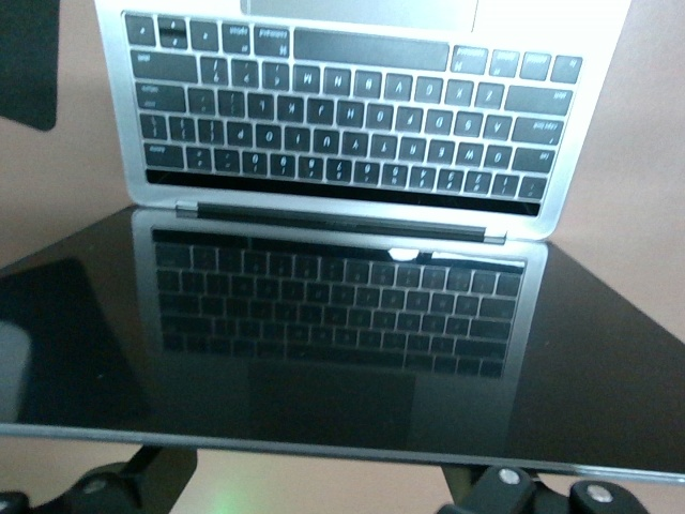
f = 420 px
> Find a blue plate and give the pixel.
No blue plate visible.
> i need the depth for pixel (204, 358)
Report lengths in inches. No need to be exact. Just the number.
6
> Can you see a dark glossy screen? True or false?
True.
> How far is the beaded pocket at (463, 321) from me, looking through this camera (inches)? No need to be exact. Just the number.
No beaded pocket in this image.
